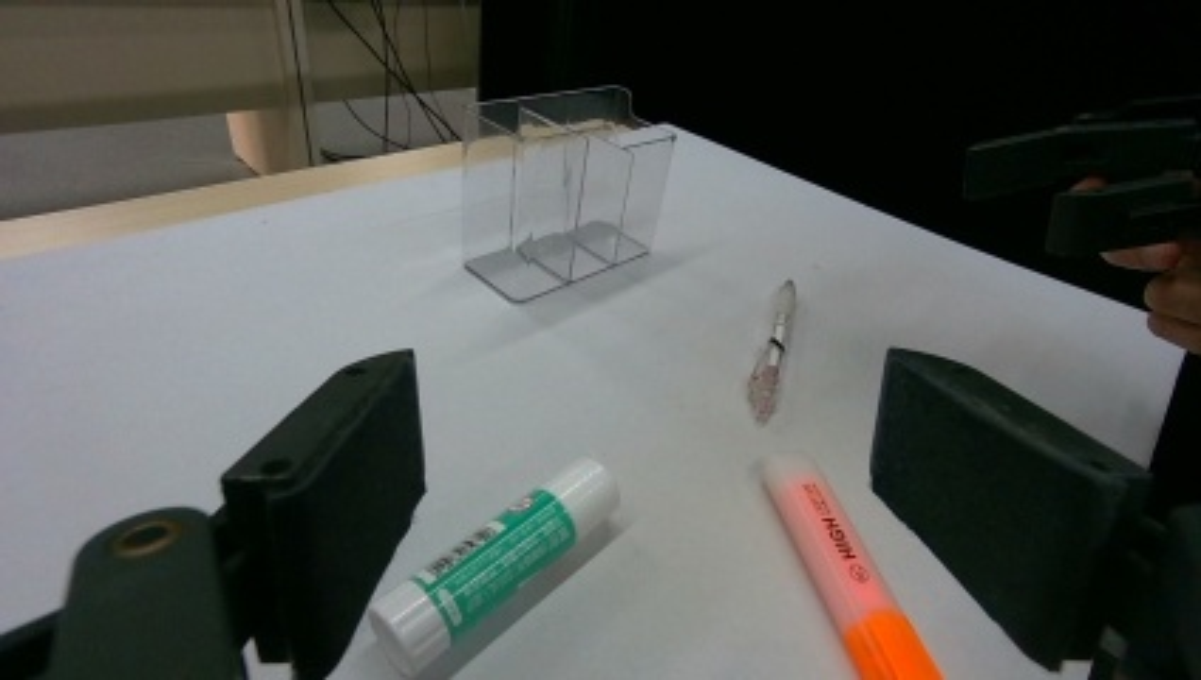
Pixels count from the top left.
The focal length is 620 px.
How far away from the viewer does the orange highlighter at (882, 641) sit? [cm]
21.0 cm
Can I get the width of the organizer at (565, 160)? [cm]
13.0 cm
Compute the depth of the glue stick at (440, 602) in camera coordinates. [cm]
19.1 cm
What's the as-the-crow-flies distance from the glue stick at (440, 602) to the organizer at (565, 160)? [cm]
23.9 cm
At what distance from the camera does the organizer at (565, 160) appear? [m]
0.343 m
